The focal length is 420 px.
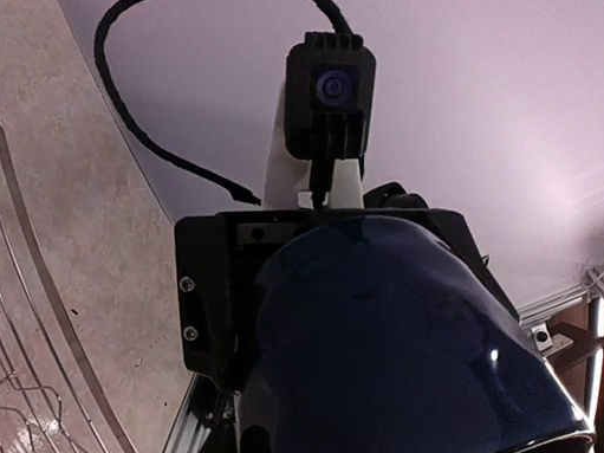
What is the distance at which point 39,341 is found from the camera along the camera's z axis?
1.174ft

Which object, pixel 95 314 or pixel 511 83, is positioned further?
pixel 511 83

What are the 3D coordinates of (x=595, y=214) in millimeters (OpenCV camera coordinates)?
(584, -23, 692)

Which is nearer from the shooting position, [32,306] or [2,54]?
[32,306]

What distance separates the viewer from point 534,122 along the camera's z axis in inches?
24.97

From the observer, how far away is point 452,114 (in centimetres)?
64.7

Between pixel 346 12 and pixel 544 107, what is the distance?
14.64 inches

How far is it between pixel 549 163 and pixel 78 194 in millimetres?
761

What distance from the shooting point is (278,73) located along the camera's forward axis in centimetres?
64.3

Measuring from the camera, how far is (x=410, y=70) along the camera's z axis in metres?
0.62

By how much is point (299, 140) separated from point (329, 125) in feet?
0.04

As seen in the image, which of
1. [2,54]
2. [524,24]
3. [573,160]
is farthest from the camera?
[573,160]

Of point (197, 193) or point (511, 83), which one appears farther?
point (197, 193)

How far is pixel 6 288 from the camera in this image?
0.34 meters

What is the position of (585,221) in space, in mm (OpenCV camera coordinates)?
(565, -9, 701)

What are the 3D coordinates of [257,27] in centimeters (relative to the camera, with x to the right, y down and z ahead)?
(-6.9, -31.6, 61.2)

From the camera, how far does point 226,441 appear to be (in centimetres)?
8.1

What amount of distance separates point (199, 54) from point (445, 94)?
0.41 m

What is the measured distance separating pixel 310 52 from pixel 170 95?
0.59 meters

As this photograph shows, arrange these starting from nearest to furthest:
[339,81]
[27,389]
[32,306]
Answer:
[339,81] < [27,389] < [32,306]

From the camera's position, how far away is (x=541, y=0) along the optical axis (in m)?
0.54

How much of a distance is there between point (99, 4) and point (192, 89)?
0.24m

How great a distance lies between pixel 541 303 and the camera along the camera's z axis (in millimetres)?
793
